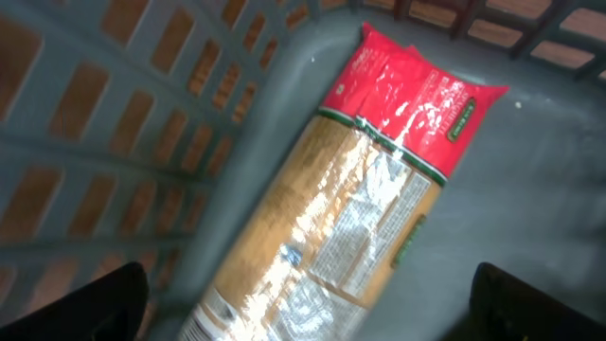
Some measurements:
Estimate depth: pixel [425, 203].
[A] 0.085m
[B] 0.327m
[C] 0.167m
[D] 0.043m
C
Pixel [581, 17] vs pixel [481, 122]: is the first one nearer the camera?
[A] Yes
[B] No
A
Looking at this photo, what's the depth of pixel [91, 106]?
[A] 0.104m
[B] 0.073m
A
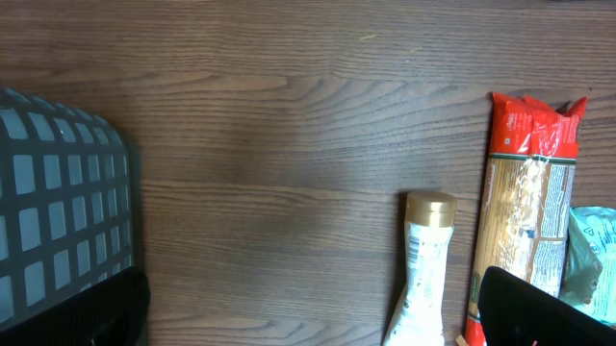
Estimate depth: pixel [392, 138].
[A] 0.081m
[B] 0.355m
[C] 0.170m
B
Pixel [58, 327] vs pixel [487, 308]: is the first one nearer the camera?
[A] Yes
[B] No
A
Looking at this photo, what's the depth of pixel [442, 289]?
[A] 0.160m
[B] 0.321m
B
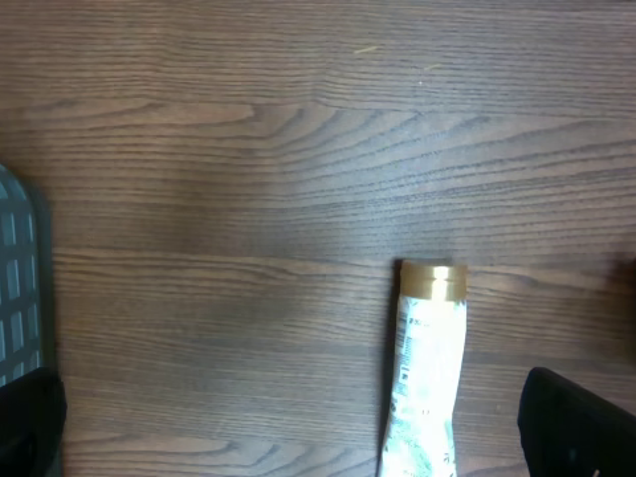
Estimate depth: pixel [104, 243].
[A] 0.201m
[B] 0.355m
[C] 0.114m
B
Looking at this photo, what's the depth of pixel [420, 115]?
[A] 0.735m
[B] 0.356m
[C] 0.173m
B
